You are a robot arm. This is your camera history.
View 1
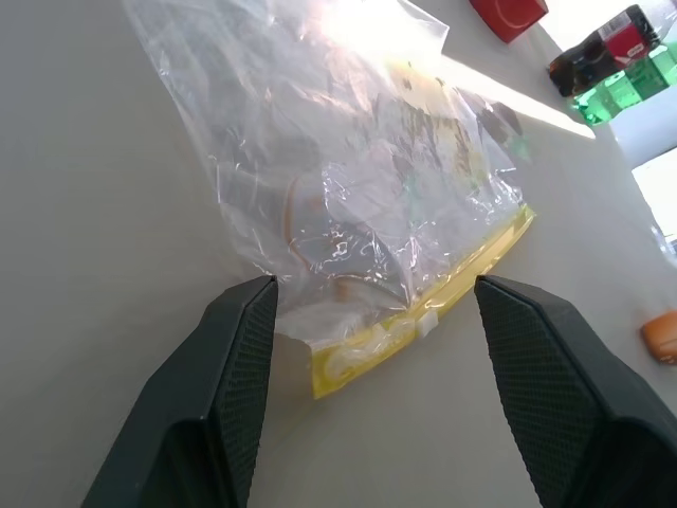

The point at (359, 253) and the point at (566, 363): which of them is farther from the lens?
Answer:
The point at (359, 253).
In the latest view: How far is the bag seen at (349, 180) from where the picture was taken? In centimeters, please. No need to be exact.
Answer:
14 centimetres.
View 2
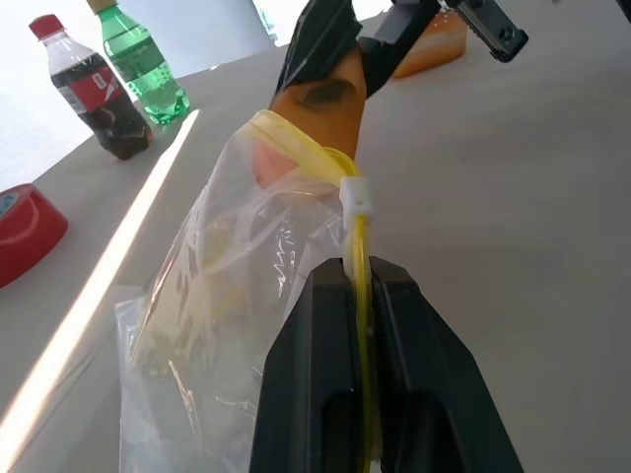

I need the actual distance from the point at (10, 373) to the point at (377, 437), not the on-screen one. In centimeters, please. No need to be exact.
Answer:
27 centimetres.
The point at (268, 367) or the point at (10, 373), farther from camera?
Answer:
The point at (10, 373).
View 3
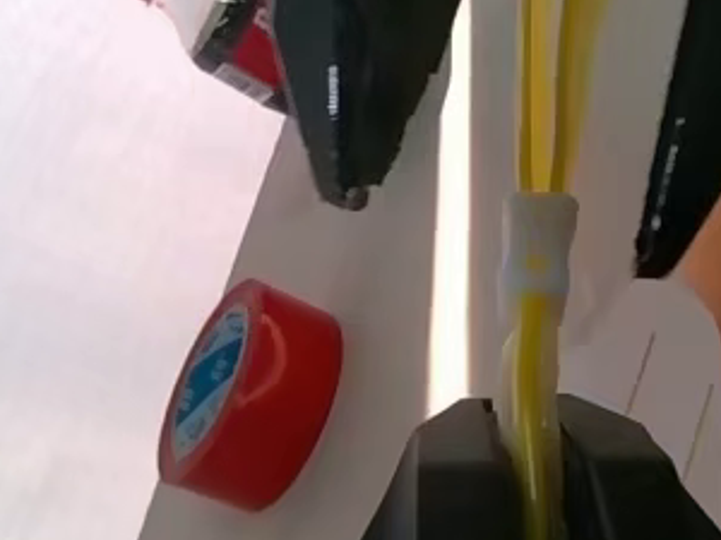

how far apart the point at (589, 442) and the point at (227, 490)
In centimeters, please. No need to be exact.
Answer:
41 centimetres.
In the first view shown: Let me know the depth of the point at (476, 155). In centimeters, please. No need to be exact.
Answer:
24 centimetres.
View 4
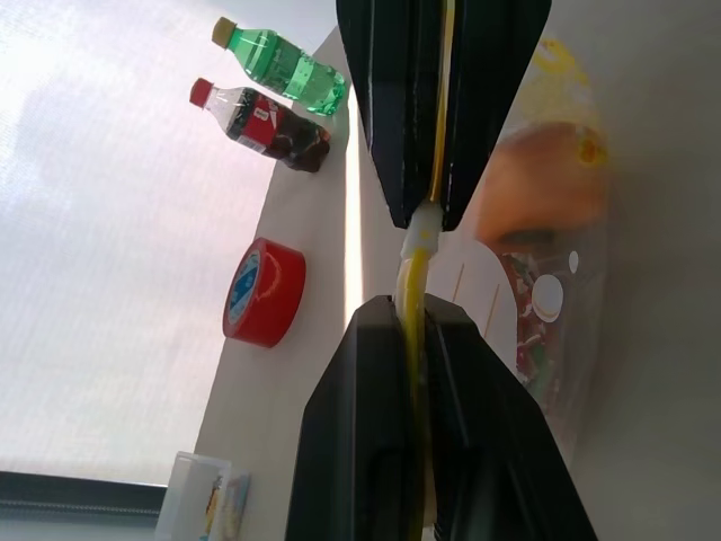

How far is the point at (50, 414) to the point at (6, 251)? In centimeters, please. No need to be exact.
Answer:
27 centimetres.
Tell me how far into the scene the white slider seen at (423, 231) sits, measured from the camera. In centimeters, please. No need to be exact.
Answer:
8 centimetres.
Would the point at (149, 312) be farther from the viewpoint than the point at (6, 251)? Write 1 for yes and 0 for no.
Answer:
1
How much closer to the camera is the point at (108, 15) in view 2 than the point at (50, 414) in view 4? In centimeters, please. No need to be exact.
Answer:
27 centimetres.
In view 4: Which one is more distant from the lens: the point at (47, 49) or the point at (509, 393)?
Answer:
The point at (47, 49).
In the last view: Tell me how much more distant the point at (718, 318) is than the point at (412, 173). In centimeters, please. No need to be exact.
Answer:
6 centimetres.
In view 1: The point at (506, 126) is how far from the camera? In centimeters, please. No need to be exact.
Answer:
32 centimetres.
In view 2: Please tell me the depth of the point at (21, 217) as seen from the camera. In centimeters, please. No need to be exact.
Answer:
34 centimetres.
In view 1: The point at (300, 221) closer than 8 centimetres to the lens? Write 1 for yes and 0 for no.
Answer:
0
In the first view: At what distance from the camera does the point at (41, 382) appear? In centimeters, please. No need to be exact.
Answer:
7 centimetres.
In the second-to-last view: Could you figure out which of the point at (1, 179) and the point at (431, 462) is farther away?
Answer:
The point at (1, 179).
